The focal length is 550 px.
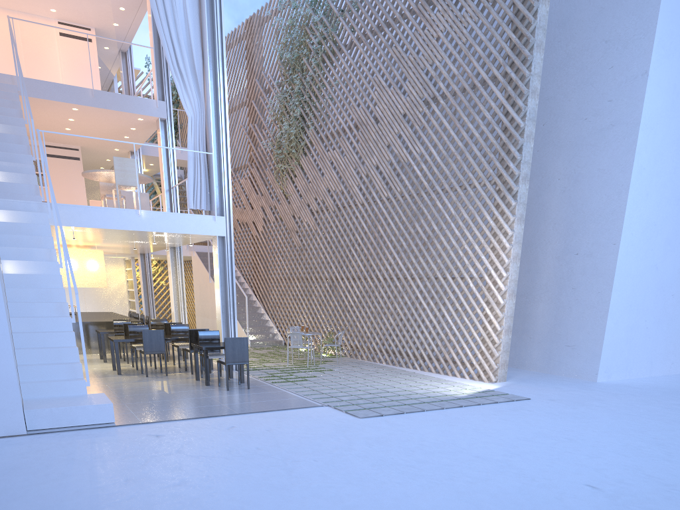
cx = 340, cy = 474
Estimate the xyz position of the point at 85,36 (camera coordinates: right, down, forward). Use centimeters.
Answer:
(-308, -530, 660)

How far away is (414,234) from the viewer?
5427mm

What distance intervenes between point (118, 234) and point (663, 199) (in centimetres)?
497

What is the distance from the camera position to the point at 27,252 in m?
3.96

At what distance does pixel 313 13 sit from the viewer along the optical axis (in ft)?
19.9

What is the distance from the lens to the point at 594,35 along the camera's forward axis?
15.5 ft

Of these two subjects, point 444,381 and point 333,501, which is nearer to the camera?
point 333,501

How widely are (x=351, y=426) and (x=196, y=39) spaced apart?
12.4ft

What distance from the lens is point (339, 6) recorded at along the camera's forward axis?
580 cm

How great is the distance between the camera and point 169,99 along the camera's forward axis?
6.11m

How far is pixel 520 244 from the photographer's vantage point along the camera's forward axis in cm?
472

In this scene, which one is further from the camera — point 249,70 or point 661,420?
point 249,70

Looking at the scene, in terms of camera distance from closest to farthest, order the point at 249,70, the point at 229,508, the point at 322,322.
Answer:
1. the point at 229,508
2. the point at 322,322
3. the point at 249,70

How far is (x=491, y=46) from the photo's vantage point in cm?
440

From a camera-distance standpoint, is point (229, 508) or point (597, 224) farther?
point (597, 224)

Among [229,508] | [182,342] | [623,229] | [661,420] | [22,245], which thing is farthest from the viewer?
[182,342]

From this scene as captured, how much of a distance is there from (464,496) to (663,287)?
4410 mm

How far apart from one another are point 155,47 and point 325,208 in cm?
242

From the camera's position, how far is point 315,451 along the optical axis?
282cm

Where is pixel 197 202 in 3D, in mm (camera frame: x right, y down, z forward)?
(-1285, -2452, 4928)

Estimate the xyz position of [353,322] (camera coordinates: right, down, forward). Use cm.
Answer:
(16, -181, 649)

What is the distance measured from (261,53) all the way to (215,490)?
7.39m

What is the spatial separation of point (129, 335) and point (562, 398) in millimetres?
4075
